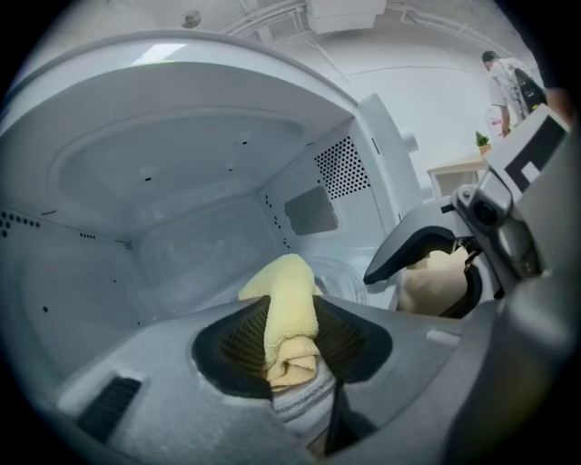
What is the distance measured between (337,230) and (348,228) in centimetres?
1.9

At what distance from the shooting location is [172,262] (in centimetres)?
20.3

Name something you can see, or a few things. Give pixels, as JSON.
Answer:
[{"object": "microwave", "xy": [182, 137]}]

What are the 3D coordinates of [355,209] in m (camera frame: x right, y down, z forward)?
(0.084, -0.027, 0.165)

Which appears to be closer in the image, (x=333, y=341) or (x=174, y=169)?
(x=333, y=341)

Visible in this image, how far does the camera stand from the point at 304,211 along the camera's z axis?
23.2cm

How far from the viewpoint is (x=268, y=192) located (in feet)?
0.938

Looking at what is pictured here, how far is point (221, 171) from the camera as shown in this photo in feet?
0.573

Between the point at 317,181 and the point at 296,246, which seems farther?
the point at 296,246

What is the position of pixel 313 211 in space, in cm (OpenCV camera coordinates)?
(3.8, -3.1, 21.7)

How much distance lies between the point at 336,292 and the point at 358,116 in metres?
0.205

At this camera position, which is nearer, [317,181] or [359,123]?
[359,123]

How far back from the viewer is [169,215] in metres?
0.184

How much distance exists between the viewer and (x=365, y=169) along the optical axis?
137 mm

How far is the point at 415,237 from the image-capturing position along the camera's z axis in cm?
9.3

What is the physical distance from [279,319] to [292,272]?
38 mm

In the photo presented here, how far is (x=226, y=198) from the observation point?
0.846ft

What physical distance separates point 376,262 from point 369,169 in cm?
10.1
